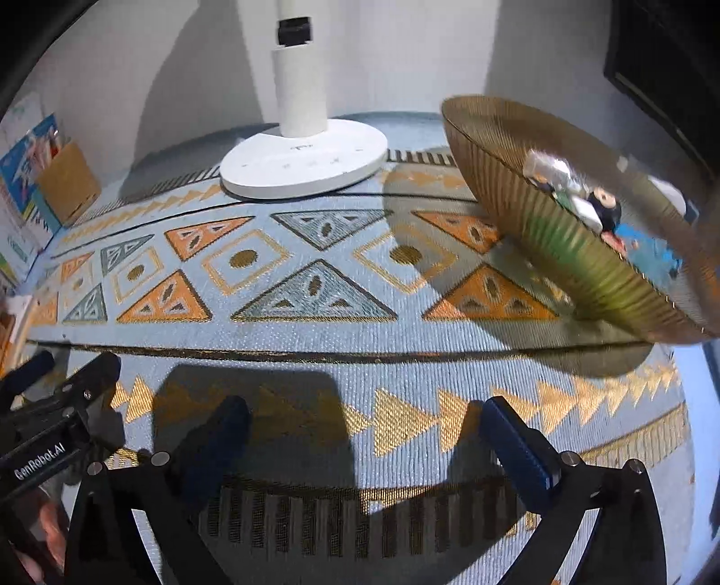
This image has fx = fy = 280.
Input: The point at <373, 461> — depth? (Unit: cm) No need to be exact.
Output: 10
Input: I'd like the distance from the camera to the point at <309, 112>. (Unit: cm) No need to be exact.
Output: 21
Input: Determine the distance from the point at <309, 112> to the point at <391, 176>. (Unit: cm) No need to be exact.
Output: 11
